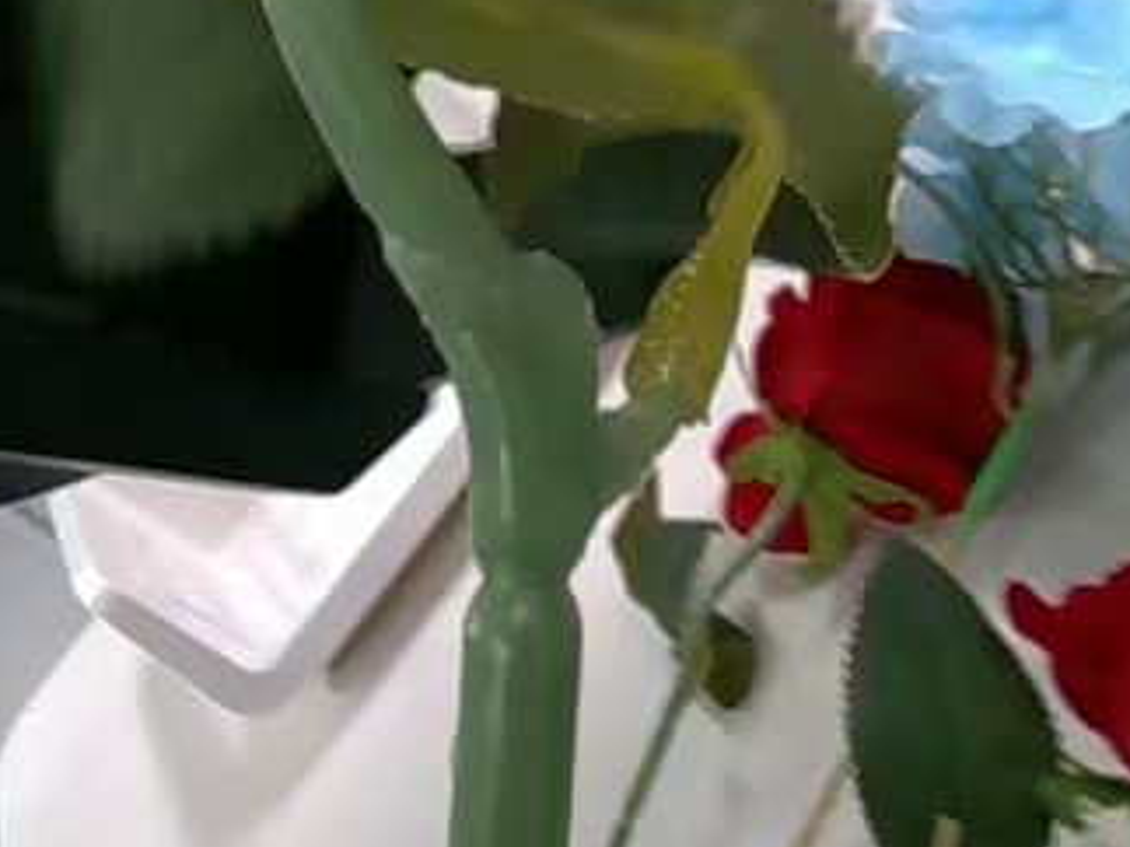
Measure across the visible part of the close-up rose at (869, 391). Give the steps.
Physical size ≈ 7.0 cm
Endpoints: (760, 399), (1018, 382)
Size in pixels = √((1018 - 760)² + (399 - 382)²) = 259 px
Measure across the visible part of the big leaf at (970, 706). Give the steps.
Physical size ≈ 3.8 cm
Endpoints: (849, 730), (1038, 693)
Size in pixels = √((1038 - 849)² + (730 - 693)²) = 193 px
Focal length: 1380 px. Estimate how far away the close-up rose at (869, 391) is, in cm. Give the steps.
Depth = focal length × physical size / size in pixels = 1380 × 7.0 / 259 = 37.3 cm
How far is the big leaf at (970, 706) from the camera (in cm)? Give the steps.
Depth = focal length × physical size / size in pixels = 1380 × 3.8 / 193 = 27.2 cm
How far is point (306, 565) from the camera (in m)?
0.733
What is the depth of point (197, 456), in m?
0.185
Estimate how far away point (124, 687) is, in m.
0.857
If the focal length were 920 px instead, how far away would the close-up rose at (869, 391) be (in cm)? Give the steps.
Depth = focal length × physical size / size in pixels = 920 × 7.0 / 259 = 24.9 cm
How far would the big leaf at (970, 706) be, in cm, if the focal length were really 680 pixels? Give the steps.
Depth = focal length × physical size / size in pixels = 680 × 3.8 / 193 = 13.4 cm
